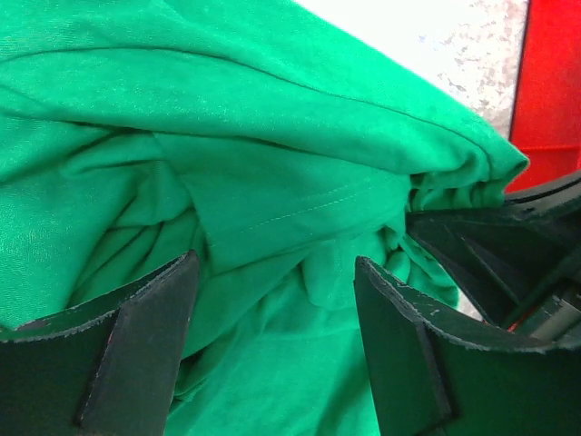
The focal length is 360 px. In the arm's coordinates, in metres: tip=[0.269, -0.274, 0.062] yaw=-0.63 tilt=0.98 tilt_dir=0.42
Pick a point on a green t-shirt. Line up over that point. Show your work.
Green t-shirt: at (234, 131)
Spot straight below the gripper: (257, 257)
Gap right in the image ≈ -0.019 m
Gap up in the image ≈ 0.052 m
Image right, in the arm's axes = (cos(yaw), sin(yaw)) = (cos(-0.63), sin(-0.63)) = (0.808, -0.589)
Image up, in the arm's axes = (-sin(yaw), cos(yaw)) = (0.589, 0.808)
Move = gap right · image right + gap up · image up = -0.019 · (0.808, -0.589) + 0.052 · (0.589, 0.808) = (0.015, 0.053) m
Target = tip + move = (0.269, -0.274) + (0.015, 0.053) = (0.284, -0.221) m
Distance to move = √(0.015² + 0.053²) = 0.055 m
Lined up to begin with (within 0.02 m)? 0.055 ≥ 0.02, so no
